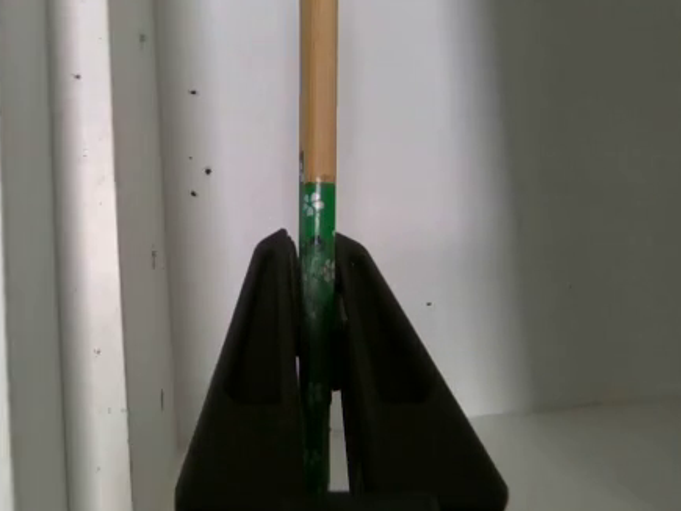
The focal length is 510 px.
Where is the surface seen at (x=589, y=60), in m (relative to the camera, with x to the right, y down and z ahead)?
(0.147, -0.117, 0.327)

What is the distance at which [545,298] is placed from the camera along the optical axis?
31.0 centimetres

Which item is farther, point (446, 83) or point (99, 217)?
point (446, 83)

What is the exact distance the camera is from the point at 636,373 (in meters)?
0.313

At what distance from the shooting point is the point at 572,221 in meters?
0.318

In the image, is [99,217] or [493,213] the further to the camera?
[493,213]

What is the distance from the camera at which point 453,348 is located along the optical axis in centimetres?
29.7

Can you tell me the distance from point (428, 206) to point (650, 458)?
15.7 centimetres

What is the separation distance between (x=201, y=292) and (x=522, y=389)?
0.622 feet

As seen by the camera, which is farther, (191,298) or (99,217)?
(191,298)

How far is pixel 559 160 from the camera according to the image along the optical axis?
0.320 metres

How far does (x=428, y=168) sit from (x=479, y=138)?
0.119 ft

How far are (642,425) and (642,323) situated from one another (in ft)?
0.225

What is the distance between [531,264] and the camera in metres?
0.311

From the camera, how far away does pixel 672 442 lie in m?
0.248

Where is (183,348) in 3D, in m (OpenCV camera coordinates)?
(-0.089, 0.053, 0.277)

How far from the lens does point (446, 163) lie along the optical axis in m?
0.308

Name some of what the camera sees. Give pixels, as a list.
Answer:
- chopsticks (318, 76)
